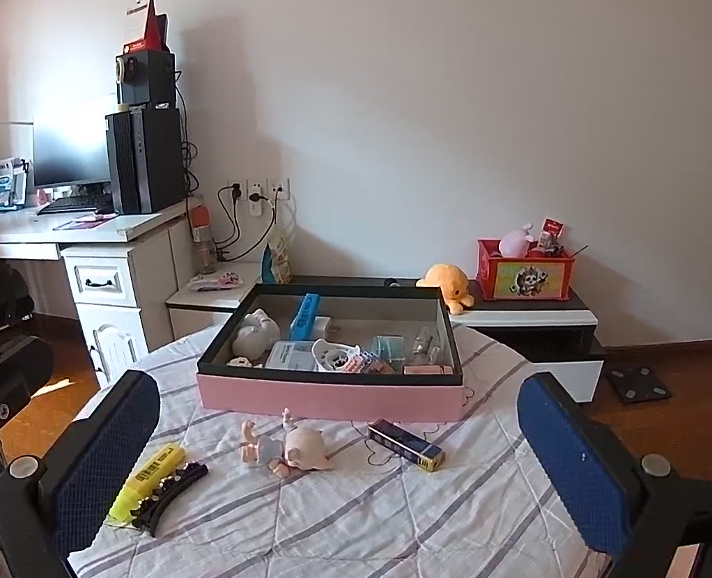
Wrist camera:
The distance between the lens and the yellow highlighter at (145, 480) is 32.3 cm.
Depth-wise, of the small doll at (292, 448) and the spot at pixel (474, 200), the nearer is the small doll at (292, 448).
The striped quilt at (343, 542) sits 29.4 cm from the camera.
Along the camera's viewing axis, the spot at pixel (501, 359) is 53.5 cm out.
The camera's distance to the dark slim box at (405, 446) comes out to 38.5 cm.
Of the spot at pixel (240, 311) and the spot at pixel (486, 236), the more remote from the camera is the spot at pixel (486, 236).
